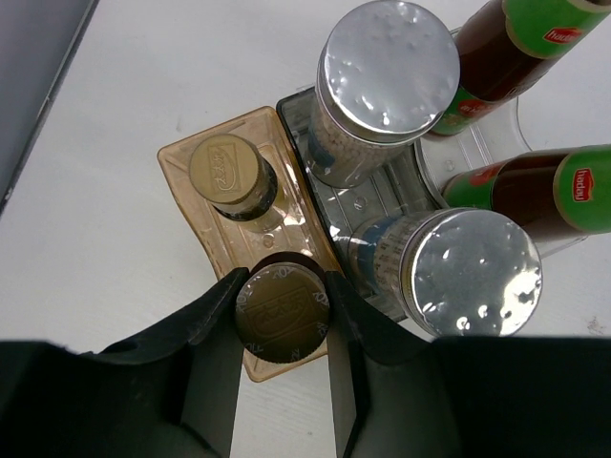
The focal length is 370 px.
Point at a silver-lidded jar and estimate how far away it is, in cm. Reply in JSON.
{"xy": [461, 267], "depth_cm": 15.1}
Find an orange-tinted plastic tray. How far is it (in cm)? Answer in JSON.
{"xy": [232, 247], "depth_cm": 29.6}
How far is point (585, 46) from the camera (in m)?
0.311
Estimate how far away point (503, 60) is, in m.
0.182
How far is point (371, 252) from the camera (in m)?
0.220
